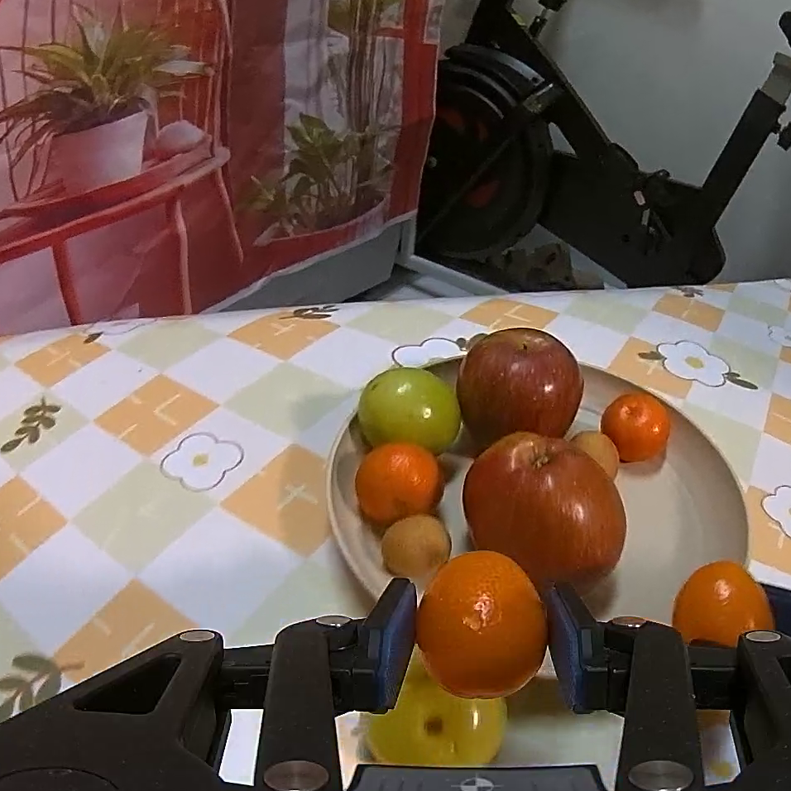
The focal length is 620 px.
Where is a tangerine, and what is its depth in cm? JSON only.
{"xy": [479, 611], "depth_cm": 14.5}
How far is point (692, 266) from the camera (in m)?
1.153
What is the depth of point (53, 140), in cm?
53.2
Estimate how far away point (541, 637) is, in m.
0.148
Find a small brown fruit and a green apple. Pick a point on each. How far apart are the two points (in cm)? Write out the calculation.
Small brown fruit: at (414, 544), depth ~ 24.3 cm
Green apple: at (405, 402), depth ~ 27.6 cm
Offset across the image ~ 5.9 cm
Depth offset = 27.6 - 24.3 = 3.3 cm
Distance = sqrt(offset across the image**2 + depth offset**2) = sqrt(5.9**2 + 3.3**2) = 6.8 cm
